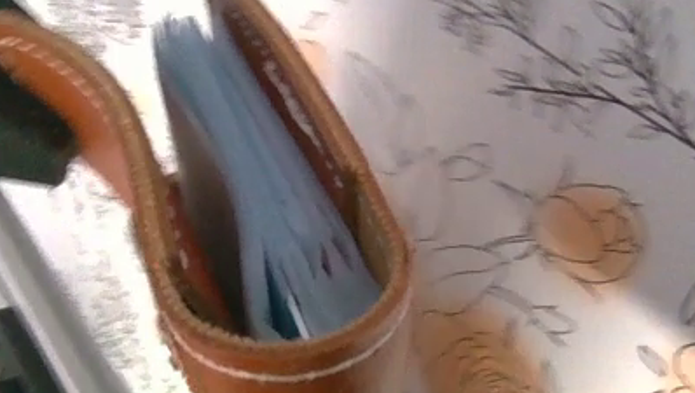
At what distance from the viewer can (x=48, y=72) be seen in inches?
3.69

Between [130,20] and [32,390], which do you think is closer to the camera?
[130,20]

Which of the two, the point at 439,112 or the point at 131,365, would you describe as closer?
the point at 439,112

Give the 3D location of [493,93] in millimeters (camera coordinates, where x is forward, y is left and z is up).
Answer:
(128, -24, 17)

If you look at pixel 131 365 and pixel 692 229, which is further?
pixel 131 365

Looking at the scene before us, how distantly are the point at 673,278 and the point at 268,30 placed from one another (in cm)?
6.7

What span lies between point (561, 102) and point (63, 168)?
0.08 metres

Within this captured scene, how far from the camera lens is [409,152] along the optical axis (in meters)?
0.14

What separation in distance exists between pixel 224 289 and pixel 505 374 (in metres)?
0.07

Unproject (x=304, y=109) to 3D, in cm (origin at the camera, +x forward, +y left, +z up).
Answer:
(8.4, 0.5, 1.0)

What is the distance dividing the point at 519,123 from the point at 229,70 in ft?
0.18

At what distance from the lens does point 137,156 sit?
0.268 ft

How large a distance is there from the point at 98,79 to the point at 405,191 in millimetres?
71

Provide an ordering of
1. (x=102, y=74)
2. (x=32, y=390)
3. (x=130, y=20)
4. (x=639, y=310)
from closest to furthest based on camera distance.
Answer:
(x=102, y=74) → (x=639, y=310) → (x=130, y=20) → (x=32, y=390)

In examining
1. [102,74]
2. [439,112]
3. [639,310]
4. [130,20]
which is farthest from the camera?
[130,20]

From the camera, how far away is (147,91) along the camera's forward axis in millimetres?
219

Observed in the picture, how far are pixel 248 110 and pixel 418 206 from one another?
0.07 metres

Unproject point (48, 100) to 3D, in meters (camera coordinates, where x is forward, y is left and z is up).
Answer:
(0.100, 0.041, 0.013)

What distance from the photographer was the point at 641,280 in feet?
0.37

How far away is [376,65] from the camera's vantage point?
14.7cm

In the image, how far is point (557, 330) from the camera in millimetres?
125

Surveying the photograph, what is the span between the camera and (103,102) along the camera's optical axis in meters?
0.09

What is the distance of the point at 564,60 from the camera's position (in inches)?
4.59
